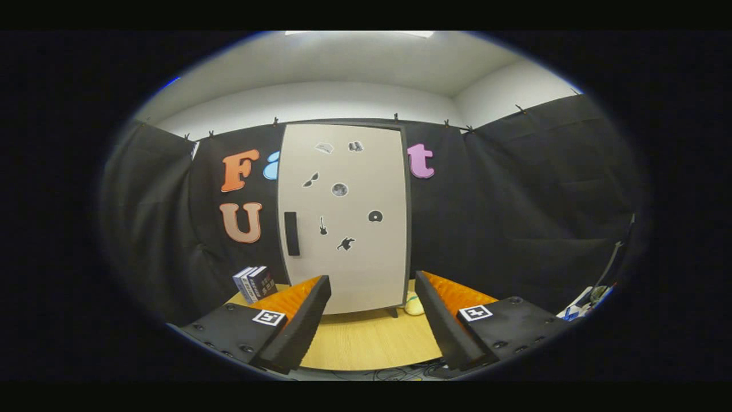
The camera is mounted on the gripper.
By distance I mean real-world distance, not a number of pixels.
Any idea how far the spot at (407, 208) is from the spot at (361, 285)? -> About 0.344m apart.
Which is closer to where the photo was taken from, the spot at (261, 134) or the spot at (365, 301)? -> The spot at (365, 301) is nearer the lens.
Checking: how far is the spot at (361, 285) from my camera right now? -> I'd say 0.604m.
